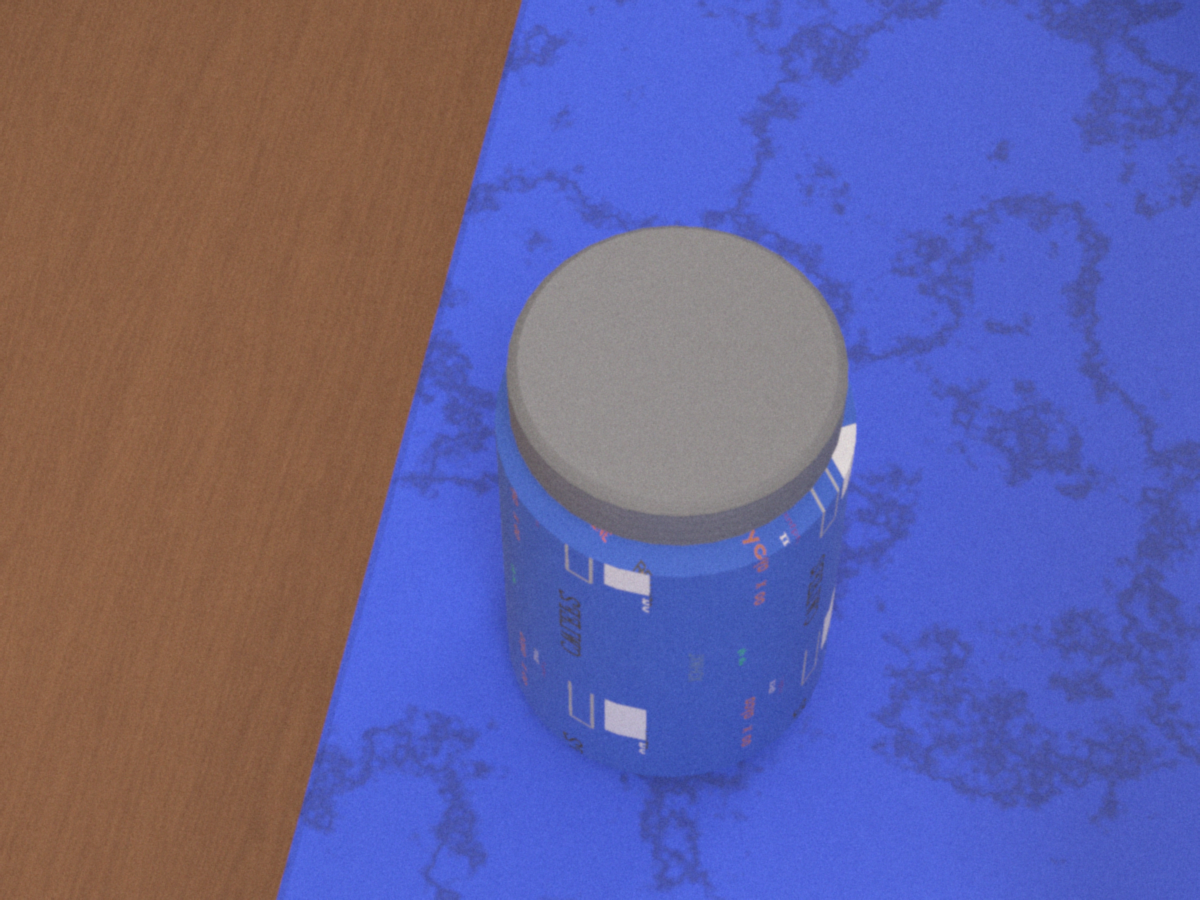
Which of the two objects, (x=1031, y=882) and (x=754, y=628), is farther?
(x=1031, y=882)

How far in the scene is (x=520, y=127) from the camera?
2.353ft

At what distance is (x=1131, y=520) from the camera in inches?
26.10

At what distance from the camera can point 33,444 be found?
177.1 cm

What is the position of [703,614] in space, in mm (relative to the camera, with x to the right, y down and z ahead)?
(19, 31, 563)

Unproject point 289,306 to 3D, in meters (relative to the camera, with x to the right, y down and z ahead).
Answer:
(-0.187, -0.087, 1.819)

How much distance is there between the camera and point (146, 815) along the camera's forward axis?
1.652 metres

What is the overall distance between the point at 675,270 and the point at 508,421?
0.042 m

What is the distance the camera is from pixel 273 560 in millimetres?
1732

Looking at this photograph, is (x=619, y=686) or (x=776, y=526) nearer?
(x=776, y=526)

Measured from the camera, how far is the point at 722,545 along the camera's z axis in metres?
0.548

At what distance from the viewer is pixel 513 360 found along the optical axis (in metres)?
0.550

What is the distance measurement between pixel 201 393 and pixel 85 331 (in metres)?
0.085

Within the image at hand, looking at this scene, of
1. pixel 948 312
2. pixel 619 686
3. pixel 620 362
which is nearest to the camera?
pixel 620 362

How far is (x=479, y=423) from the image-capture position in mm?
676

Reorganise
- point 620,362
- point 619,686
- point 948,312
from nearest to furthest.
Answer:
point 620,362 → point 619,686 → point 948,312

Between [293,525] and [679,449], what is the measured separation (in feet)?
4.001

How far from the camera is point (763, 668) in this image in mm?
593

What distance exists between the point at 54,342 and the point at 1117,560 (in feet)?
4.046

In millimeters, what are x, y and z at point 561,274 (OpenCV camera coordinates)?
(-7, -33, 559)

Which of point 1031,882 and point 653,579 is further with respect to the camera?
point 1031,882

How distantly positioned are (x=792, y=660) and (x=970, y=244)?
0.142 metres

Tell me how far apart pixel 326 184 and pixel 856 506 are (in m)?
1.233
